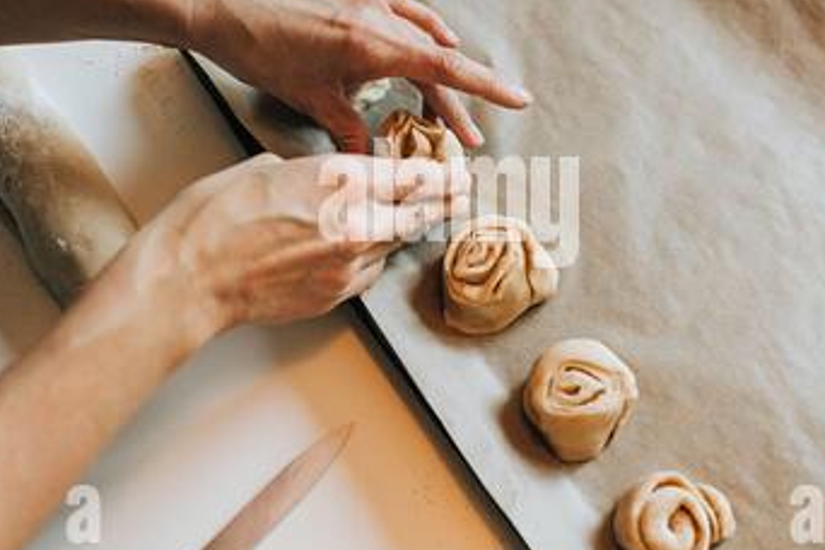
Report the depth value at pixel <425, 131>. Use mm.
1069
Judging from the image, how far is the rose-shaped dough bun seen at <580, 396> from the unbaked cinnamon roll seen at <671, 522>, in mm?
80
What is the depth value of pixel <785, 100>, in mm?
1111
Please give distance of pixel <425, 131> from pixel <785, 100>. Use mm.
215
how far between pixel <498, 174> and pixel <264, 143>
Use mm.
135
Need depth of the unbaked cinnamon roll seen at <671, 522> from the camera. Use mm.
980
